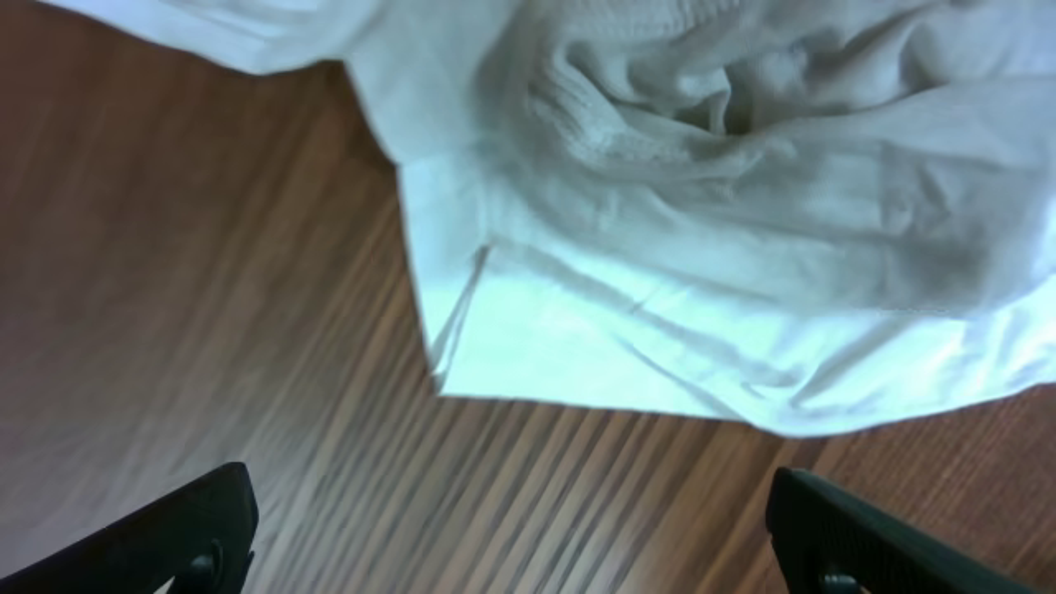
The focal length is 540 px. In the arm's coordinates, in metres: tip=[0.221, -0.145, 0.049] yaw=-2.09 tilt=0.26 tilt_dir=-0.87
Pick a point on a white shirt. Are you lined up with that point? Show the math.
White shirt: pixel (710, 198)
Going straight down, the gripper lands at: (504, 378)
Gap right in the image ≈ 0.046 m
Gap up in the image ≈ 0.052 m
Image right, in the arm's axes = (cos(yaw), sin(yaw)) = (cos(-2.09), sin(-2.09)) = (-0.496, -0.868)
Image up, in the arm's axes = (-sin(yaw), cos(yaw)) = (0.868, -0.496)
Move = gap right × image right + gap up × image up = 0.046 × (-0.496, -0.868) + 0.052 × (0.868, -0.496) = (0.022, -0.066) m
Target = tip + move = (0.221, -0.145) + (0.022, -0.066) = (0.243, -0.211) m
Distance to move = √(0.022² + (-0.066)²) = 0.070 m
Lined up (within 0.02 m)? 0.070 ≥ 0.02, so no
